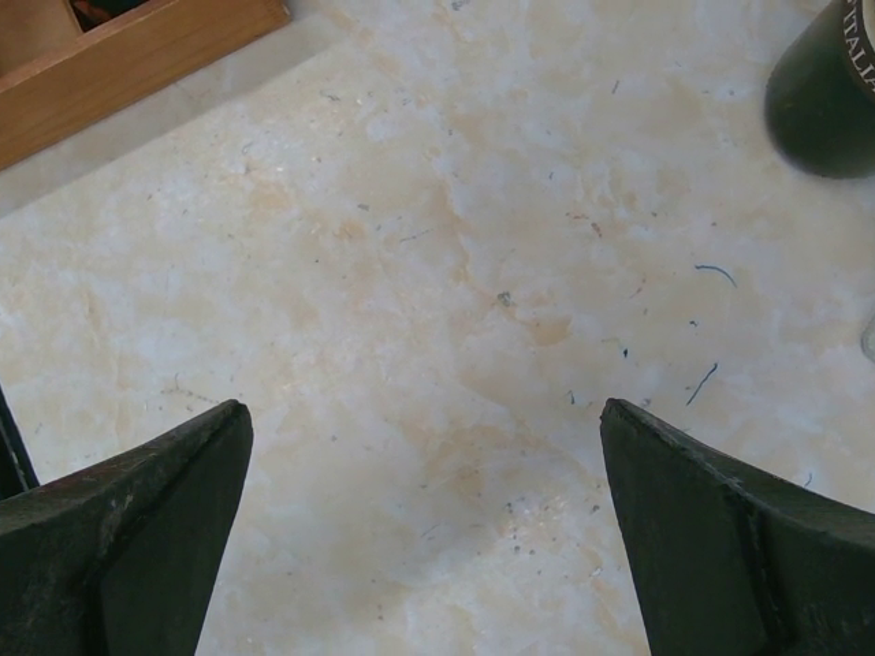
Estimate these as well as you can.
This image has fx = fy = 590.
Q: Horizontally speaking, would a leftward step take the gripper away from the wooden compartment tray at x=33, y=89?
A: No.
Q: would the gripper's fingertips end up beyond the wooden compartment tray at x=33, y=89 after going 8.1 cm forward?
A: No.
